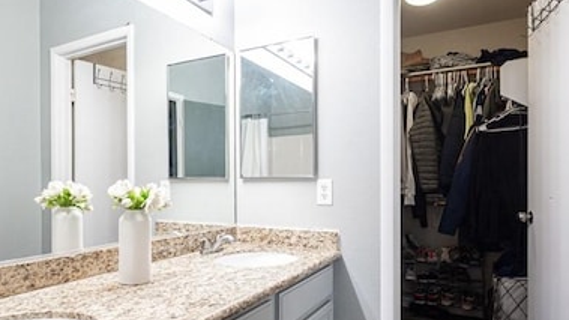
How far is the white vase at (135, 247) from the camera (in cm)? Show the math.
Edges: (135, 210), (134, 285)
Actual span ≈ 24.7 cm
Apparent span = sqrt((135 - 134)^2 + (285 - 210)^2) = 75 px
Focal length ≈ 400 px
Distance from the camera = focal length * actual span / apparent span = 400 * 24.7 / 75 = 131.7 cm
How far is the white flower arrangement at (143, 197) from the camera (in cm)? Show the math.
Edges: (107, 193), (171, 198)
Actual span ≈ 21.7 cm
Apparent span = sqrt((171 - 107)^2 + (198 - 193)^2) = 64 px
Distance from the camera = focal length * actual span / apparent span = 400 * 21.7 / 64 = 135.6 cm
